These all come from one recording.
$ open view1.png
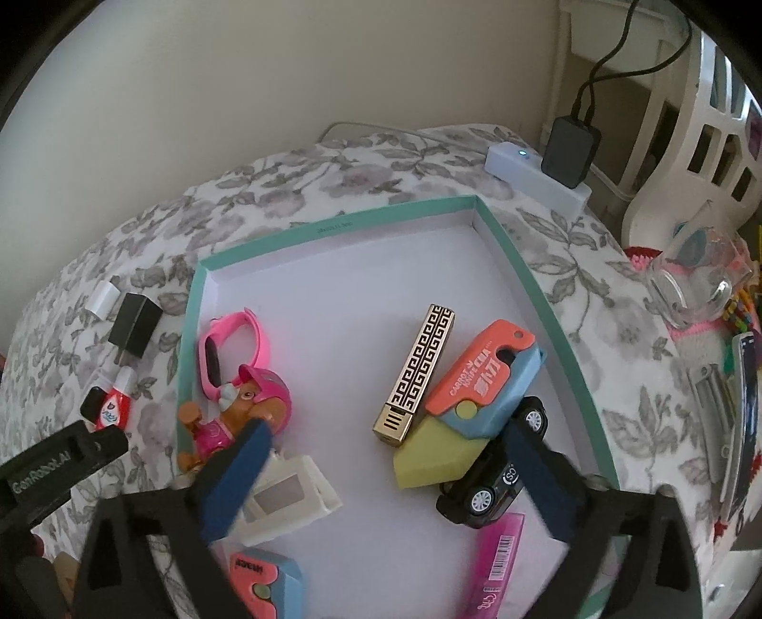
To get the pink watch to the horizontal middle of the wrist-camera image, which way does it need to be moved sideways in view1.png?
right

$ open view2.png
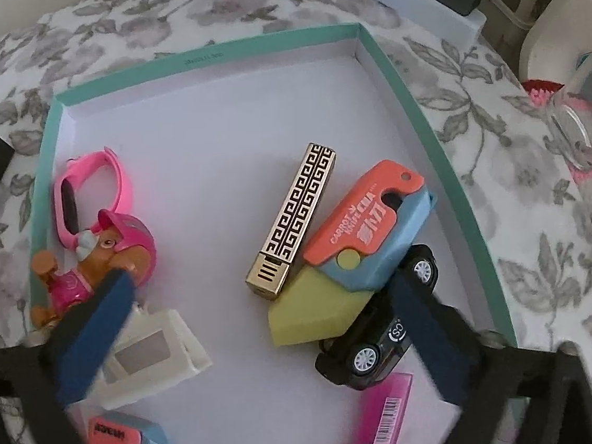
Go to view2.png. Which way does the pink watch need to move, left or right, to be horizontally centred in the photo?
right

